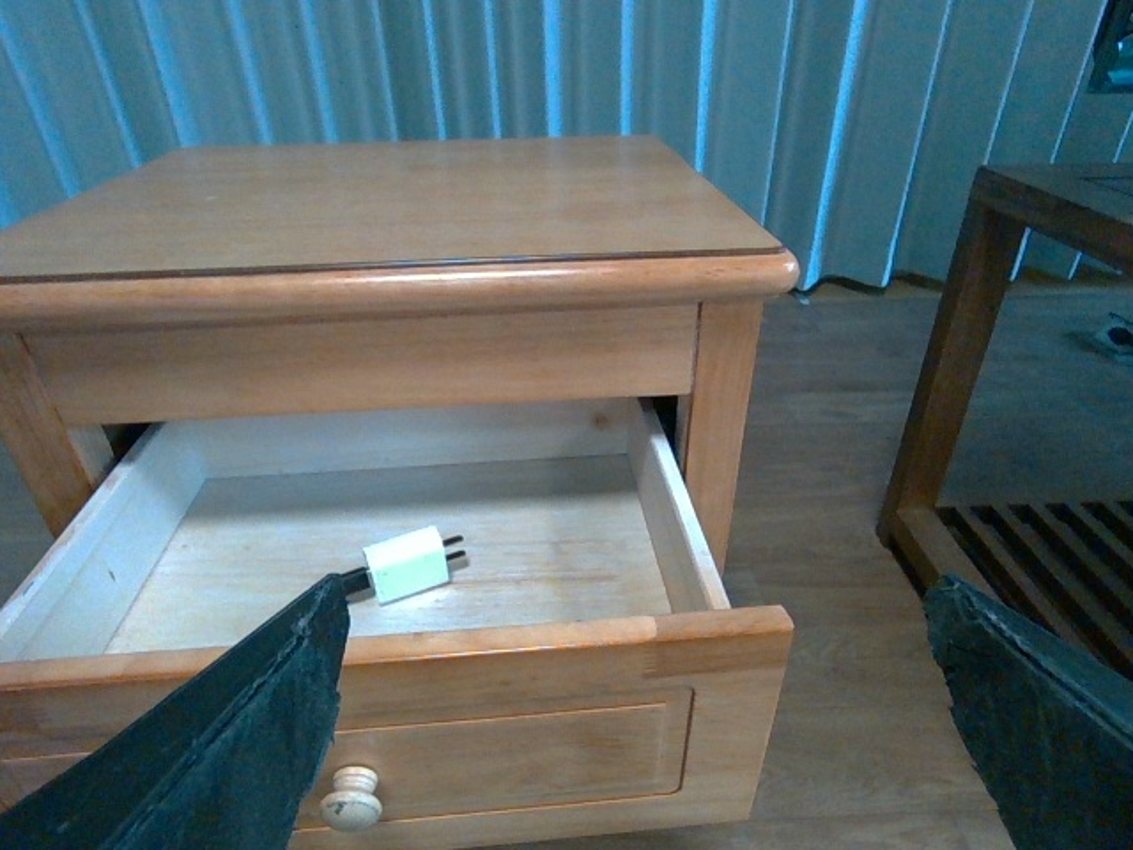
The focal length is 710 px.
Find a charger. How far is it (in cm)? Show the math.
Position in the image: (404, 564)
Edge pixels: (407, 534), (426, 593)
Size in the image = sqrt((426 - 407)**2 + (593 - 534)**2) = 62 px
Physical size ~ 3.9 cm
Depth = focal length * physical size / size in the image = 710 * 3.9 / 62 = 44.7 cm
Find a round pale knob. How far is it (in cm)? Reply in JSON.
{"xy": [351, 803], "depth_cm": 28.8}
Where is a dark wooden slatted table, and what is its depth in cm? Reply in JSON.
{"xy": [958, 337], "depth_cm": 79.4}
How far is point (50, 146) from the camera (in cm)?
135.7
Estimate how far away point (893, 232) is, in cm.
168.2
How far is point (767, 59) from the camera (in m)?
1.482
